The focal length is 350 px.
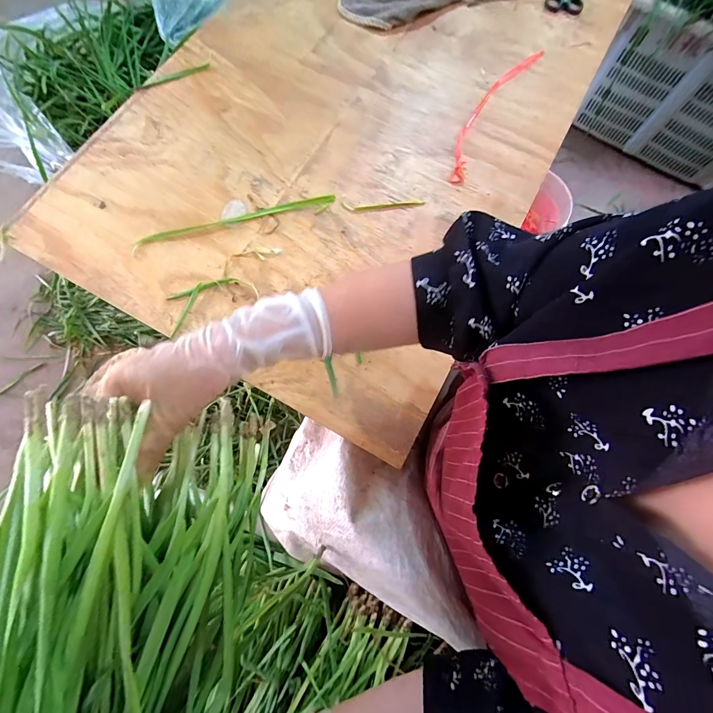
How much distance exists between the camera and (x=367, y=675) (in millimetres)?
370

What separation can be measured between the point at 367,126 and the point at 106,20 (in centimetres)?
57.6

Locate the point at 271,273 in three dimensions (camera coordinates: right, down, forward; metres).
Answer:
(-0.111, -0.108, 0.450)

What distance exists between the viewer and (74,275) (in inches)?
17.66

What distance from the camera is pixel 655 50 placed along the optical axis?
1.031 metres

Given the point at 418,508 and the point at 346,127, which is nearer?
the point at 418,508

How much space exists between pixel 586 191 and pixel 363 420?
52.17 inches

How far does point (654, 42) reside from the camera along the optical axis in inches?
40.49

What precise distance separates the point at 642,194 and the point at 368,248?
1305mm

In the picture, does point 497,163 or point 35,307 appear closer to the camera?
point 497,163

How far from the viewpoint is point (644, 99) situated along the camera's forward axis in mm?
1121

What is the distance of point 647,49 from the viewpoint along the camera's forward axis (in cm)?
104.4

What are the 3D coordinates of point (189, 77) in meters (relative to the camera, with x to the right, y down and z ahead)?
(-0.259, -0.432, 0.536)

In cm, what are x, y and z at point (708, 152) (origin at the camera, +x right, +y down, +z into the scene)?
(114.3, -66.3, 112.1)

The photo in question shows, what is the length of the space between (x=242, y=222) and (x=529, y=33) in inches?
24.10

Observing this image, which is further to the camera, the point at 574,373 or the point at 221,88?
the point at 221,88

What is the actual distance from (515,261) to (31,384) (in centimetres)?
126.6

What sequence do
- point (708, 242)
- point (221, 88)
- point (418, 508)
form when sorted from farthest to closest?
point (221, 88), point (418, 508), point (708, 242)

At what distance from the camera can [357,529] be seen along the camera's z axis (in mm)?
365

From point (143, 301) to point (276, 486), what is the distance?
29.3 cm

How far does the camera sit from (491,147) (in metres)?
0.522

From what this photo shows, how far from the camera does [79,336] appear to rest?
960mm

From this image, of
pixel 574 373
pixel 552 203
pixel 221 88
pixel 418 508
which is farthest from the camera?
pixel 552 203
